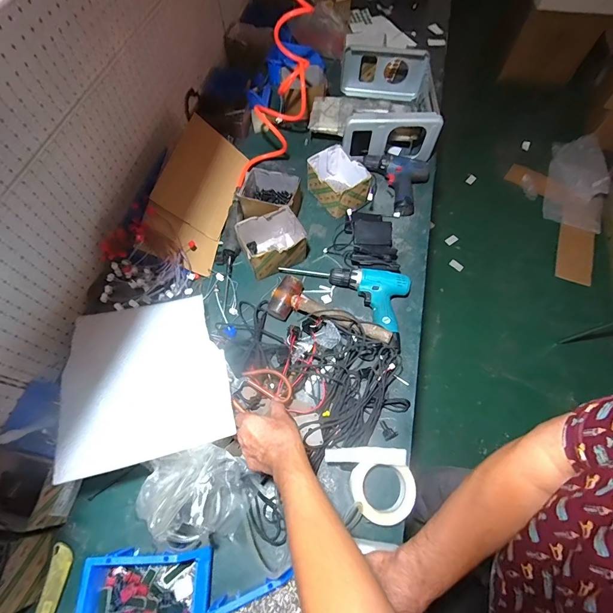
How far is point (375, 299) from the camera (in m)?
0.752
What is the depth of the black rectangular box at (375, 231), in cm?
86.3
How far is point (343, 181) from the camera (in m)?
0.846
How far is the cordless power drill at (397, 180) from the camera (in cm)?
92.2
